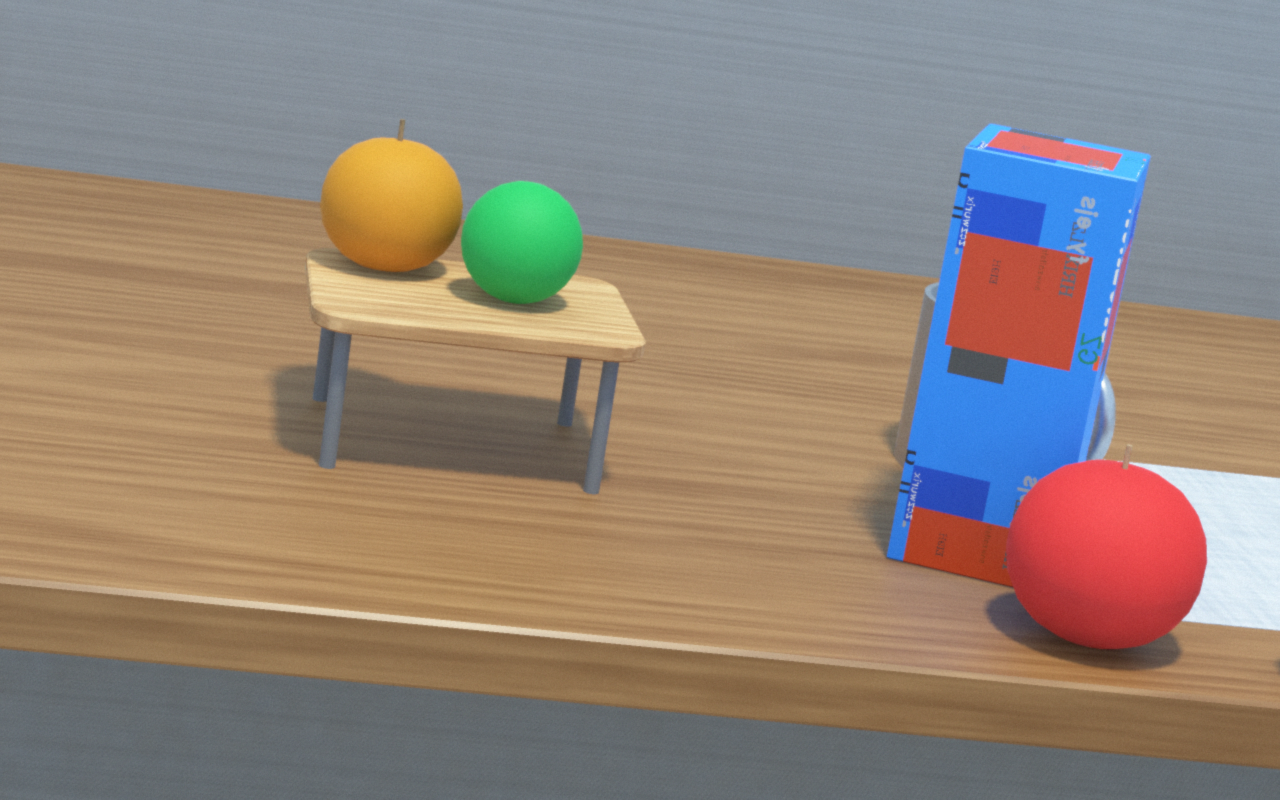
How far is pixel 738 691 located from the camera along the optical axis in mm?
1017

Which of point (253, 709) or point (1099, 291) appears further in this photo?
point (253, 709)

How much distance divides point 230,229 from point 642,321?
0.868ft

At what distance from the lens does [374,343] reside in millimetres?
1357

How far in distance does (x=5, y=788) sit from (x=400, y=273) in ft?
2.344

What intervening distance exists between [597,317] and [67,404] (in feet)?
0.817

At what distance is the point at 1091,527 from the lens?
3.408 ft

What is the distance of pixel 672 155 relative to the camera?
5.501 feet

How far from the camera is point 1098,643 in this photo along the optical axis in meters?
1.058

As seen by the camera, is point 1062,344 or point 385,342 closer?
point 1062,344

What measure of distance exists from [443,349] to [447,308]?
208 mm

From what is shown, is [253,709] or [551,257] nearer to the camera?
[551,257]

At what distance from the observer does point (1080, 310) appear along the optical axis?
1.097 metres

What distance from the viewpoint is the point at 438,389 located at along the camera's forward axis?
1294 mm

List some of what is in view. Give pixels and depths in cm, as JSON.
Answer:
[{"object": "ball", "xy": [521, 242], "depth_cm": 115.4}]

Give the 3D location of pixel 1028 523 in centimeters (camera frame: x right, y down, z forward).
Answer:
(16.2, 5.1, 105.9)

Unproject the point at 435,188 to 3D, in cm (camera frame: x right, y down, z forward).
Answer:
(-9.5, -9.8, 118.1)

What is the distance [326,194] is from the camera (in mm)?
1188
